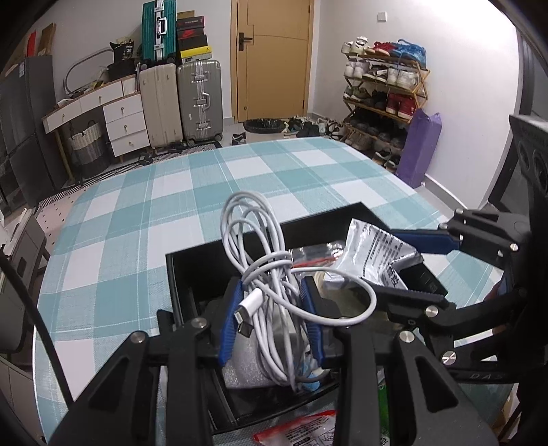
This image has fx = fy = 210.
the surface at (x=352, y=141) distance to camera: 1620 millimetres
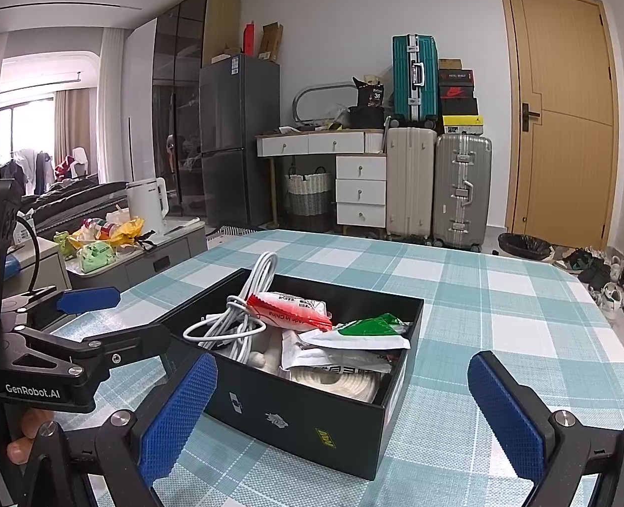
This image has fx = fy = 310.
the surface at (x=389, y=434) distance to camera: 165 millimetres
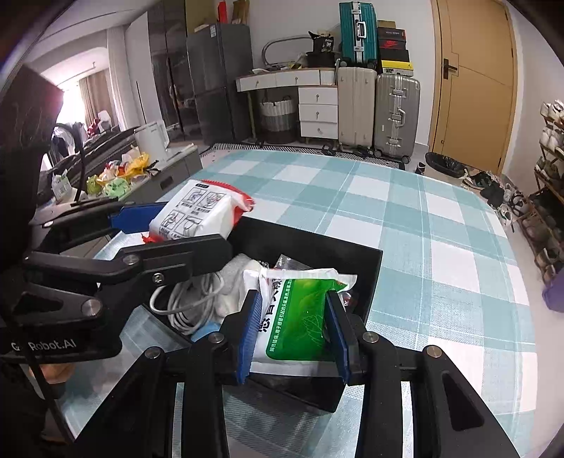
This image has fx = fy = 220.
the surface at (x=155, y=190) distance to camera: 809 millimetres
